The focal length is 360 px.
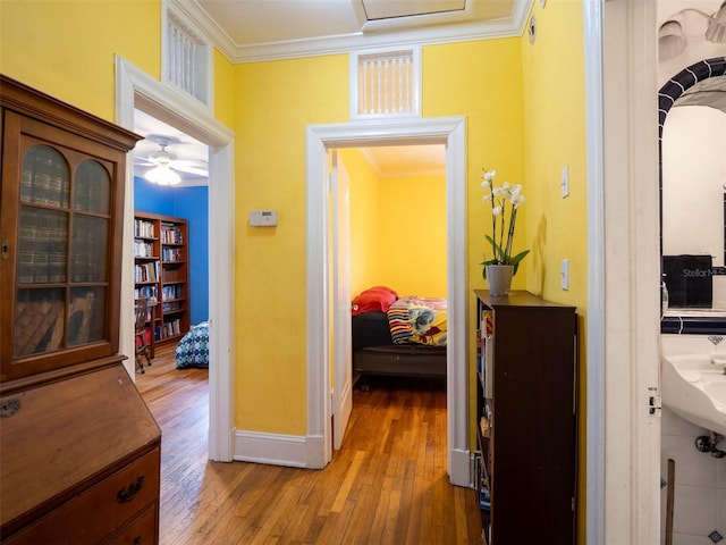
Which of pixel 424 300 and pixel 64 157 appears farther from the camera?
pixel 424 300

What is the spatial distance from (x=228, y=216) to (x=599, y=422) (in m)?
2.16

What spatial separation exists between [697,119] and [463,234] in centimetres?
109

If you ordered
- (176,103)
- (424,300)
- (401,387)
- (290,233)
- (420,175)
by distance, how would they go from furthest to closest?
(420,175), (424,300), (401,387), (290,233), (176,103)

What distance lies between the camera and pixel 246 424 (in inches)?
92.8

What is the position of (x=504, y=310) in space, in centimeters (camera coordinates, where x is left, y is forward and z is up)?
(-50, 125, -13)

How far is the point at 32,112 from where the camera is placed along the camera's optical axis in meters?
0.96

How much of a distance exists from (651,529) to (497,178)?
1667 millimetres

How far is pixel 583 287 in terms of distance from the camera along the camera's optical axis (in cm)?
118

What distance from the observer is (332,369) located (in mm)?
2568

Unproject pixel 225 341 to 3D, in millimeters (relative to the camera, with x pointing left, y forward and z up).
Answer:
(893, 2303, -445)

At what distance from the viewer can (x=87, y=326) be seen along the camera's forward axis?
3.85ft

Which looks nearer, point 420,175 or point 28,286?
point 28,286

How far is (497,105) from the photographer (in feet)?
6.84

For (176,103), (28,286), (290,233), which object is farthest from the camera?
(290,233)

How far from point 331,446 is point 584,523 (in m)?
1.59

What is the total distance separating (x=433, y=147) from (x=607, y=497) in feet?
13.1

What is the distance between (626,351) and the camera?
40.2 inches

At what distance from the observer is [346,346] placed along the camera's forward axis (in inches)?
113

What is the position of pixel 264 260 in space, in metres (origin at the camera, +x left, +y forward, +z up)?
(0.65, 2.34, 0.08)

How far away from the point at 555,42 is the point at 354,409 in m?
2.92

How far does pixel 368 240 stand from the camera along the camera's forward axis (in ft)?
15.7

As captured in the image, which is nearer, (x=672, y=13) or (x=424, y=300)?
(x=672, y=13)
